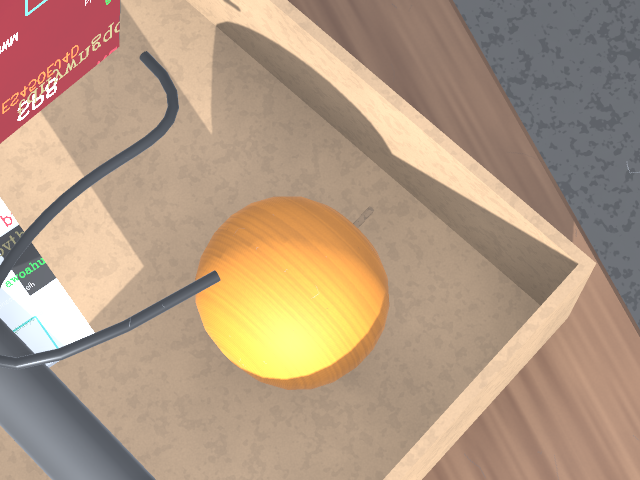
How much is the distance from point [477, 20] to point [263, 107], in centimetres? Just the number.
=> 99.5
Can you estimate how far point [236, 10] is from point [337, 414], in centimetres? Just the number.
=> 15.2
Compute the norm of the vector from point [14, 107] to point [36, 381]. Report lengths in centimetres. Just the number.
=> 9.3
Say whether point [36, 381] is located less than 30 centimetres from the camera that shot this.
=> no
